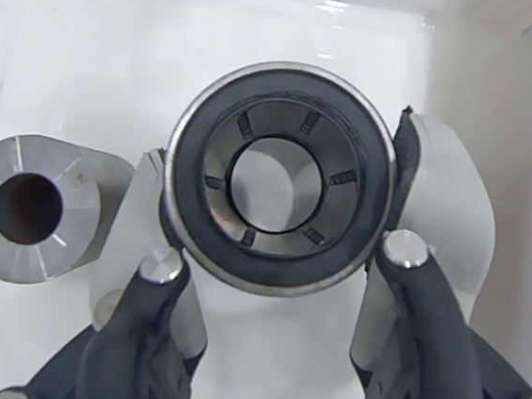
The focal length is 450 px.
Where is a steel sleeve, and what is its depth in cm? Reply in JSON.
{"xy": [25, 222], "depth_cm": 11.9}
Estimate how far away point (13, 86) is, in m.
0.16
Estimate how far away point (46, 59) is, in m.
0.17
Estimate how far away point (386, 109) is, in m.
0.17
